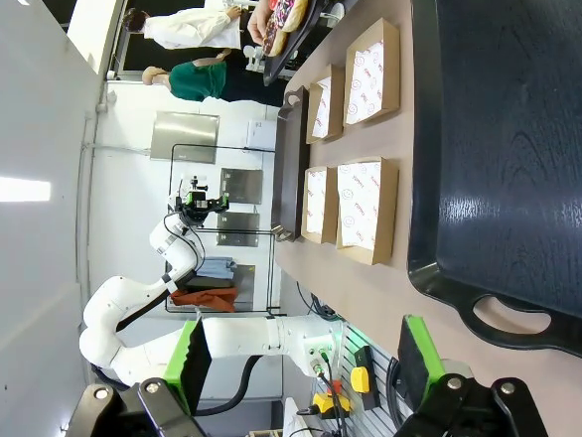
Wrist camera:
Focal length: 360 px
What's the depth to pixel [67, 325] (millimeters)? approximately 3127 millimeters
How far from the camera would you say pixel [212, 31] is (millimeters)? approximately 2001 millimeters
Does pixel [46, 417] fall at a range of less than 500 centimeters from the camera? yes
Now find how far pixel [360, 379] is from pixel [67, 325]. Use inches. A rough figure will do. approximately 138 inches
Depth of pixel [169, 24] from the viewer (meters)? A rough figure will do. approximately 2.00 meters
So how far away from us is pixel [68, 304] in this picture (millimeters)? approximately 3185 millimeters
